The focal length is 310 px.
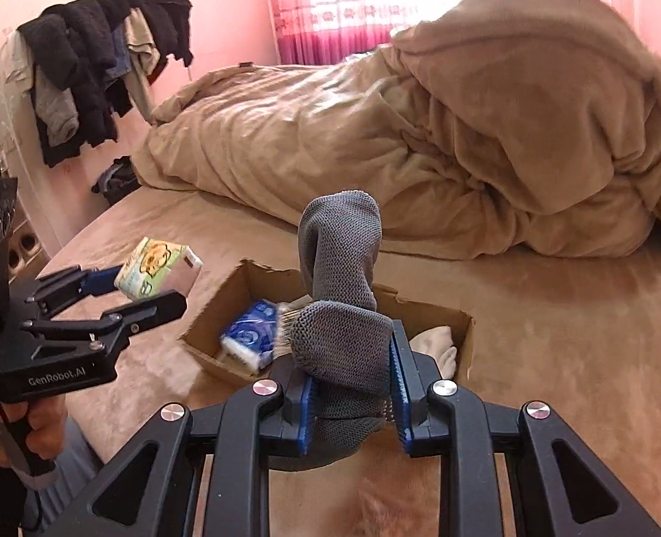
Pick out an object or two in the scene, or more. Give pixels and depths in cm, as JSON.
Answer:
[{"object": "box", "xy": [463, 325], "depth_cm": 26.6}, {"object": "white rolled sock", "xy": [437, 347], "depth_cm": 25.9}, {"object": "grey sock", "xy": [343, 280], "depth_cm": 11.7}, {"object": "blue packet", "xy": [250, 333], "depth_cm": 32.0}]

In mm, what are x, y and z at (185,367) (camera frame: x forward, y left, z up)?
(322, 169, -116)

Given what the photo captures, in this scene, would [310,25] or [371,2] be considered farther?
[310,25]

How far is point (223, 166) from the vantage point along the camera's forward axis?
1.824ft

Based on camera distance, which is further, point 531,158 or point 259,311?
point 259,311

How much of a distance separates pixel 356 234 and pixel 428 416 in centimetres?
7.5

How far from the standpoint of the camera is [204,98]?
0.699 meters

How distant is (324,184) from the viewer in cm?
43.2

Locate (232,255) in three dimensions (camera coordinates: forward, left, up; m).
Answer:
(0.475, 0.155, 0.018)

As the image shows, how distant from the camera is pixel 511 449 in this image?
0.198ft

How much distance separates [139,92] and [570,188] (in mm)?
1906

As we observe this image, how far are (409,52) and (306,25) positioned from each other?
270.4cm

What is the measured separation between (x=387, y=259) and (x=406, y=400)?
367mm

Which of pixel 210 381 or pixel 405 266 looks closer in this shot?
pixel 210 381

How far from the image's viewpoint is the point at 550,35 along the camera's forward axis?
0.153m

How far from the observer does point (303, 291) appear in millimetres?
333

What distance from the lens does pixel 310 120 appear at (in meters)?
0.441

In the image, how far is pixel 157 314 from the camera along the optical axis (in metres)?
0.157
